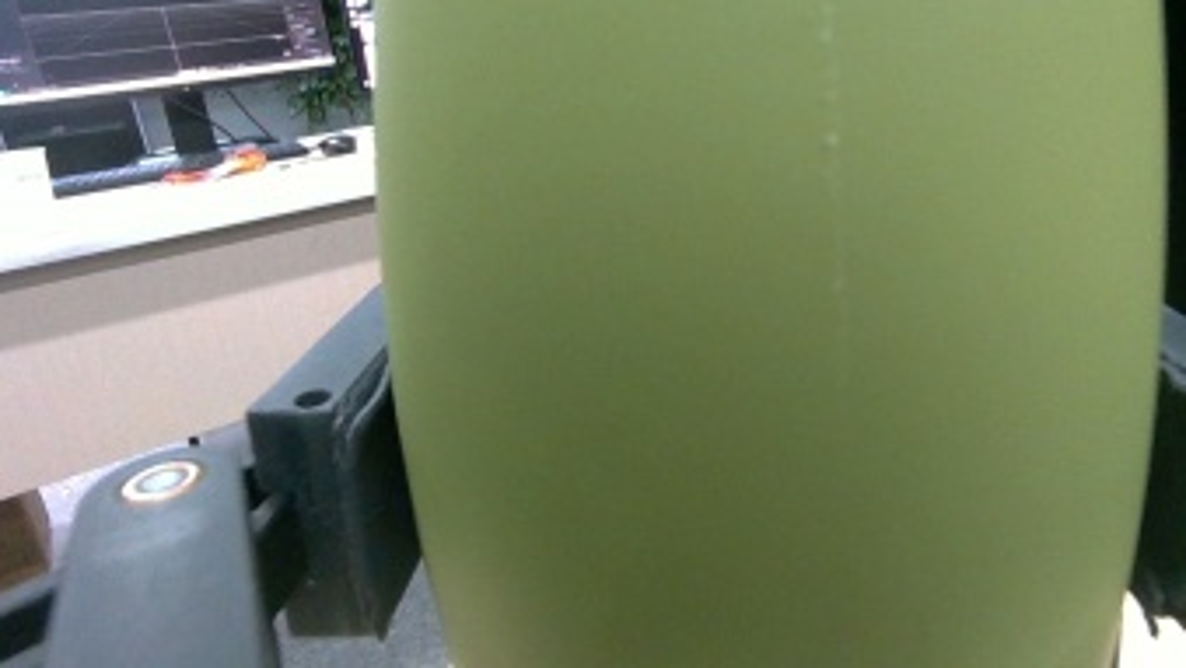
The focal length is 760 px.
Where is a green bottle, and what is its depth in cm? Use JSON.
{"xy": [771, 169], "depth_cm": 5.2}
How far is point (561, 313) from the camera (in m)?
0.056
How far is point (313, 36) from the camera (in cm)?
163.8
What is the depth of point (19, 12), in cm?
134.5
